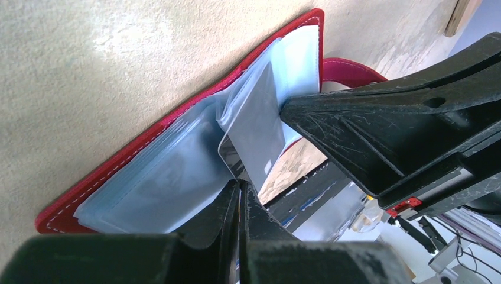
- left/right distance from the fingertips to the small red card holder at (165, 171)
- 3.2 cm left
